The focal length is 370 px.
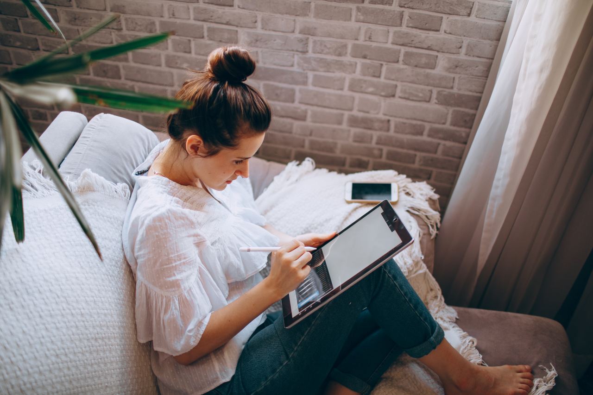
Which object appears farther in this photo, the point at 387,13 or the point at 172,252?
the point at 387,13

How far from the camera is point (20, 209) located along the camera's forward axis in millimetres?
590

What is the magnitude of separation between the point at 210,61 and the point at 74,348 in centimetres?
68

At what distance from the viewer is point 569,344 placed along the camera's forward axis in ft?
3.68

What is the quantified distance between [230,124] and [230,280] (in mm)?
428

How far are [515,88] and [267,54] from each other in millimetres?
970

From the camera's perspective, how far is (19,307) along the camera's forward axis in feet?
2.21

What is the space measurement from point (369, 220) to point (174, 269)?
51 cm

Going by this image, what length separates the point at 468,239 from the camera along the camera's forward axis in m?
1.48

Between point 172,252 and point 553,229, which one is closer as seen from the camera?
point 172,252

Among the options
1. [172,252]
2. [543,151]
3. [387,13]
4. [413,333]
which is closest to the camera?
[172,252]

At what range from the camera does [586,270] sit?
148 centimetres

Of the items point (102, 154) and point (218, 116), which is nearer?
point (218, 116)

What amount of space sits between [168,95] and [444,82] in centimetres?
123

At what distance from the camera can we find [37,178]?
89 centimetres

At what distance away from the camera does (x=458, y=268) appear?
1559mm

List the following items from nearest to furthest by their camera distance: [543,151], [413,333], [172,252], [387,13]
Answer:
[172,252]
[413,333]
[543,151]
[387,13]

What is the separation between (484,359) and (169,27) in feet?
5.59

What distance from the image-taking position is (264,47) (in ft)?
5.17

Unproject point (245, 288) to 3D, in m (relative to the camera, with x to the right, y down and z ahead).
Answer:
(-0.15, 0.26, 1.05)

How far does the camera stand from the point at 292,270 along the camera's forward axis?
2.82 ft

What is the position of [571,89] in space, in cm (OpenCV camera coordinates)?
(80, -32, 107)

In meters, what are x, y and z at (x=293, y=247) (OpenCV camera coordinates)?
(-0.01, 0.12, 0.90)
